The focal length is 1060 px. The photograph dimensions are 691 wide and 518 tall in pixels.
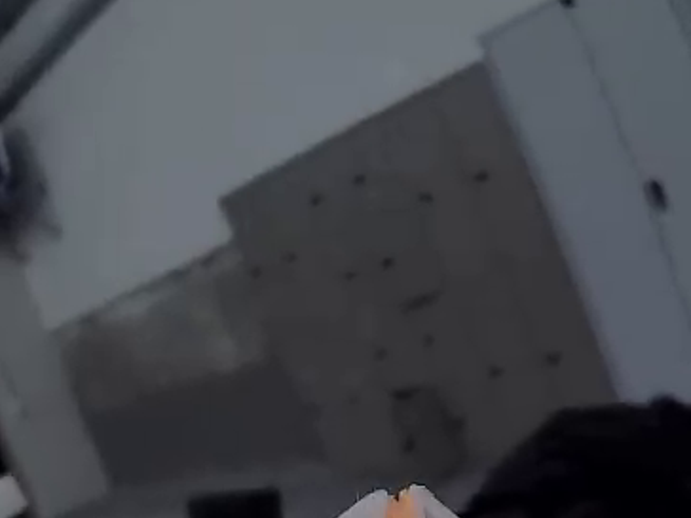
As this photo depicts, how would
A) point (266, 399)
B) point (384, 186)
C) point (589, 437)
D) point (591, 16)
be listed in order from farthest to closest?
point (266, 399), point (384, 186), point (591, 16), point (589, 437)

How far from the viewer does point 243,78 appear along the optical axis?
18.828 ft

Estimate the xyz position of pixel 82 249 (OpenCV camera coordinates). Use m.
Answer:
(-1.963, -0.092, 7.641)

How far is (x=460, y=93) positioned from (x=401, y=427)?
192.3cm

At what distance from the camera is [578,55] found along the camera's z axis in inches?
163.79

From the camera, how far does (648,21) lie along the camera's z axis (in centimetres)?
386.5

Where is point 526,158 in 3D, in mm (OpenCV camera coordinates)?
(787, -446, 4531)

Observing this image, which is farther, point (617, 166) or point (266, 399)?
point (266, 399)

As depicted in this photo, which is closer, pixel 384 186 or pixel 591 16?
pixel 591 16

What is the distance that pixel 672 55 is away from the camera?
151.12 inches

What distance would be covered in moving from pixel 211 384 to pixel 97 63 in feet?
7.525

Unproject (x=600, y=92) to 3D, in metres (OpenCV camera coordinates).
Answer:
(1.032, -0.694, 4.133)

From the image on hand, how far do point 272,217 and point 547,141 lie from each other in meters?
2.000

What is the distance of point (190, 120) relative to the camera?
6210mm

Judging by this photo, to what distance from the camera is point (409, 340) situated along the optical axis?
5420 millimetres

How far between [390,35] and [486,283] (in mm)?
1269

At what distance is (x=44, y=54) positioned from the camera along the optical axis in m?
7.033

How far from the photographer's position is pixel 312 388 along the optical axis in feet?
20.121

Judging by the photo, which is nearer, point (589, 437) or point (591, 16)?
point (589, 437)

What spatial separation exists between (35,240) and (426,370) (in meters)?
4.184

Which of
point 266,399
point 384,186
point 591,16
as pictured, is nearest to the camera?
point 591,16

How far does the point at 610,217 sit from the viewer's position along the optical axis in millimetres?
4287

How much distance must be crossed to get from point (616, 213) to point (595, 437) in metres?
3.102
